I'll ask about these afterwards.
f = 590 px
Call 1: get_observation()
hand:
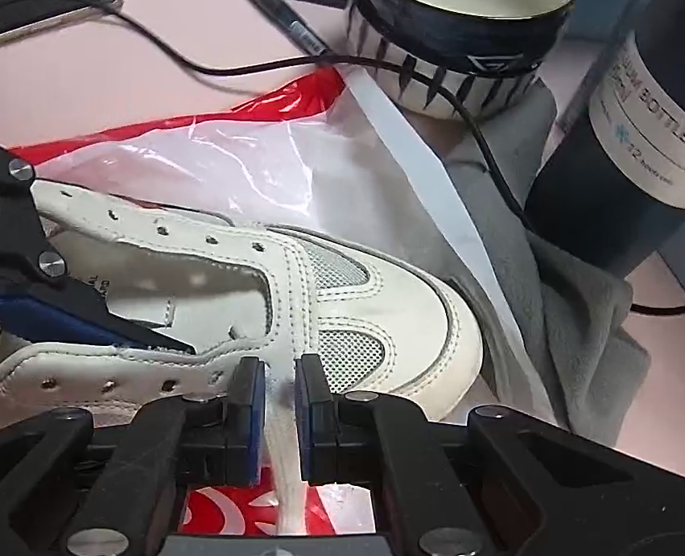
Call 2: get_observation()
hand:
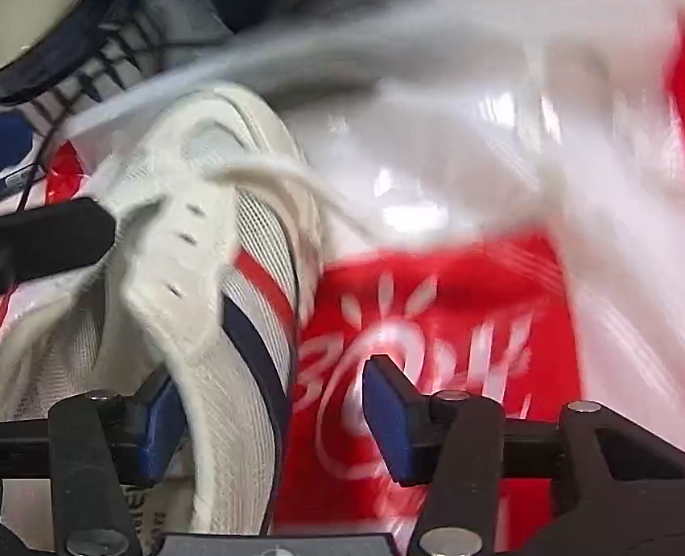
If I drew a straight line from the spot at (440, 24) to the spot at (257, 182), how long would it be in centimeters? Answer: Straight line: 9.7 centimetres.
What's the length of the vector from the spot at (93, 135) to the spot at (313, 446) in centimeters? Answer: roughly 19.4 centimetres
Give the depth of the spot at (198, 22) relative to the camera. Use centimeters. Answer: 29.1 centimetres from the camera.
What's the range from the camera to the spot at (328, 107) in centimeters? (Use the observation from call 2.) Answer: The camera is 24.4 centimetres from the spot at (328, 107).
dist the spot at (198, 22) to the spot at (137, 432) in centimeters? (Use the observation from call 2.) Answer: They're about 25.8 centimetres apart.
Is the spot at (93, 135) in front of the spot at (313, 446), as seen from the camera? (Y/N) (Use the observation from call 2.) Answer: N
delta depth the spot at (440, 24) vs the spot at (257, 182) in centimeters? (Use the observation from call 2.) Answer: About 3.2 centimetres further away.
